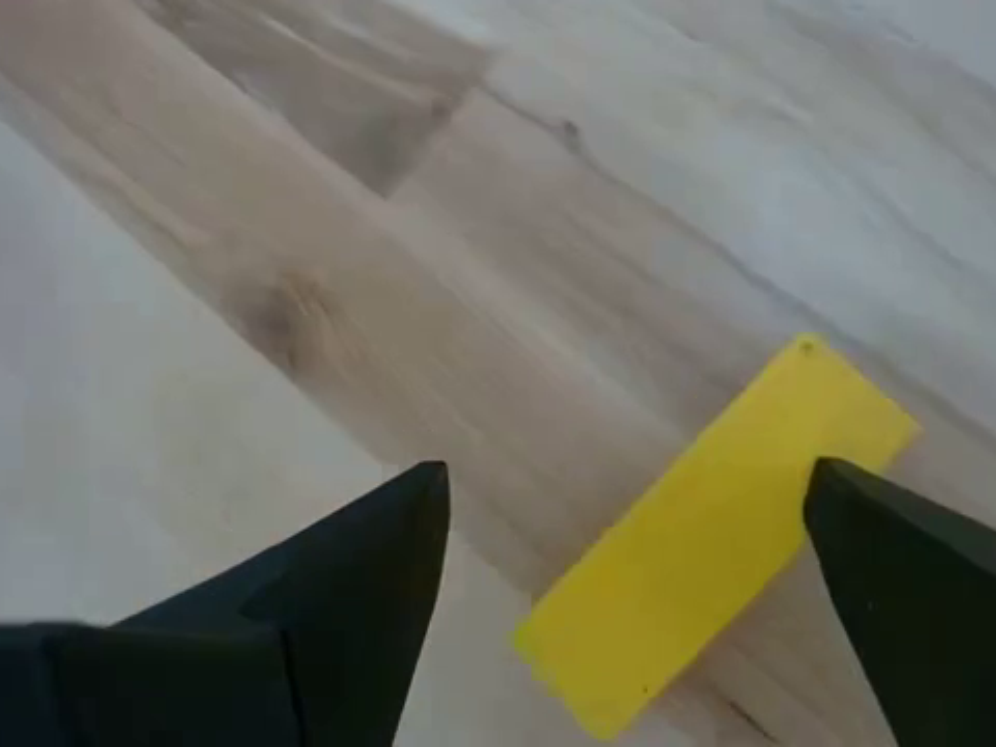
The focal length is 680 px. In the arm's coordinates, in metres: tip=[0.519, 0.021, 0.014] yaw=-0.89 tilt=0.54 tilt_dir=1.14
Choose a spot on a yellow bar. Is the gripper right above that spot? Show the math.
Yellow bar: pixel (681, 563)
Spot straight below the gripper: (639, 492)
Offset right in the image ≈ 0.007 m
Offset up in the image ≈ -0.010 m
Image right, in the arm's axes = (cos(yaw), sin(yaw)) = (cos(-0.89), sin(-0.89)) = (0.629, -0.777)
Image up, in the arm's axes = (-sin(yaw), cos(yaw)) = (0.777, 0.629)
Move = offset right × image right + offset up × image up = 0.007 × (0.629, -0.777) + (-0.010) × (0.777, 0.629) = (-0.003, -0.012) m
New position = tip + move = (0.519, 0.021) + (-0.003, -0.012) = (0.516, 0.009) m
Length of the move = √((-0.003)² + (-0.012)²) = 0.012 m
Lined up (within 0.02 m)? 0.012 < 0.02, so yes
